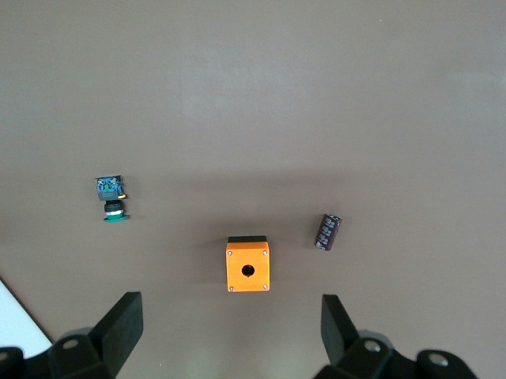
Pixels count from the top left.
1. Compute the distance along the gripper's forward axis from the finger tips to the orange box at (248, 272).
About 358 mm.
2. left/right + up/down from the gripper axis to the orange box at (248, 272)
Right: 3 mm / down: 124 mm.
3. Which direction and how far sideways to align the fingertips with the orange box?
Right: 3 mm.
